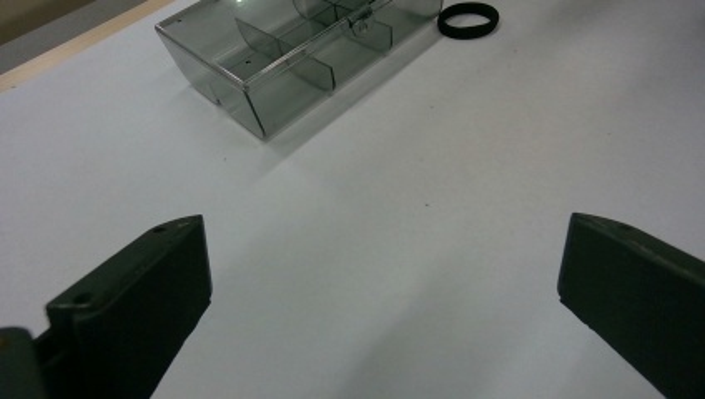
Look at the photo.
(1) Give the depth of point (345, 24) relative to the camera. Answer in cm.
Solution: Around 22.3 cm.
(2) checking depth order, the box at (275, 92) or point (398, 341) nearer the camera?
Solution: Point (398, 341).
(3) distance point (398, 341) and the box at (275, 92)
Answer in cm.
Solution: Around 15.7 cm.
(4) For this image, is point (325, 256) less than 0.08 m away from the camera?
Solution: No.
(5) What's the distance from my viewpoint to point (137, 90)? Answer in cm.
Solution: Around 30.5 cm.
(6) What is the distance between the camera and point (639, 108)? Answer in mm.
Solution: Around 215 mm.
